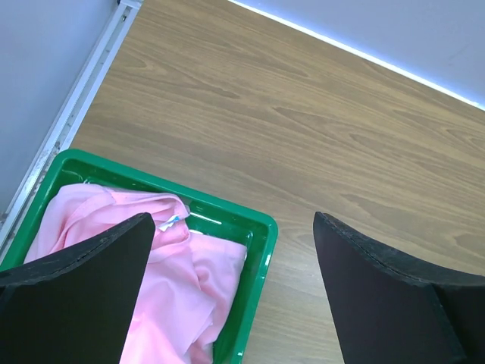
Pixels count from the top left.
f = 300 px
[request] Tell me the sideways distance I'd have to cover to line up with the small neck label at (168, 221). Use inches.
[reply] left by 2.9 in
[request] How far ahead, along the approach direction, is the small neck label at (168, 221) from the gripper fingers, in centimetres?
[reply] 8.8 cm
